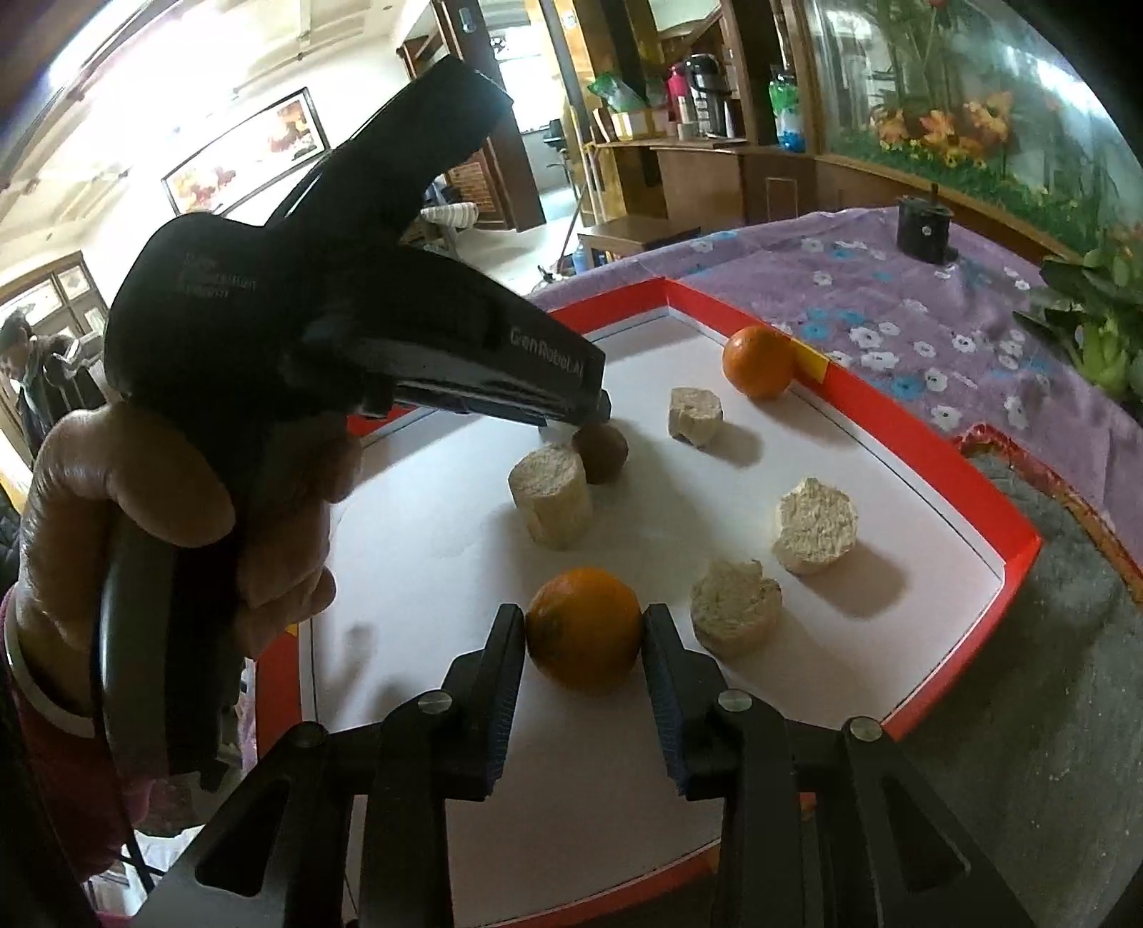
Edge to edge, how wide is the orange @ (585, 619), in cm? Probably around 3.2 cm.
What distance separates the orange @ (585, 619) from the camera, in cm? Depth: 10.9 cm.
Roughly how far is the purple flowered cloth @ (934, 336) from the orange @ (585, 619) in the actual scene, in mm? Looks like 304 mm.
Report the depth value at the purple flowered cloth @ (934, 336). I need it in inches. The purple flowered cloth @ (934, 336) sits about 8.3 in away.
